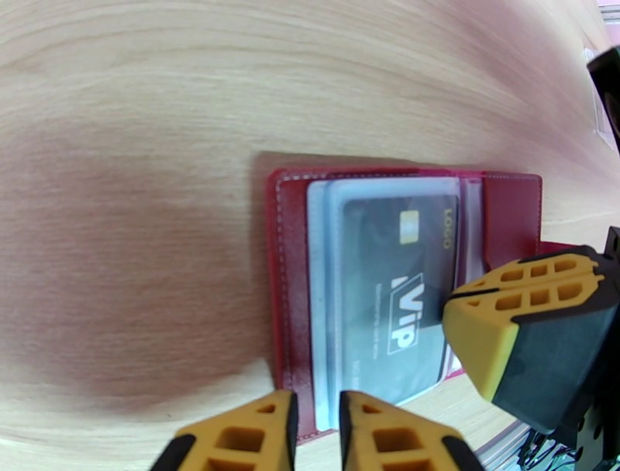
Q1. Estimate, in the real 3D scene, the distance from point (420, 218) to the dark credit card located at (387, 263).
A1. Somewhere around 0.02 meters.

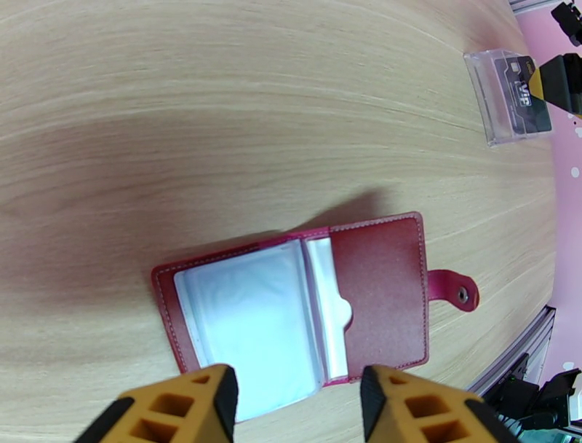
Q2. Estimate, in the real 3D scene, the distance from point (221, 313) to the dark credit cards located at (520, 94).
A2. Somewhere around 0.37 meters.

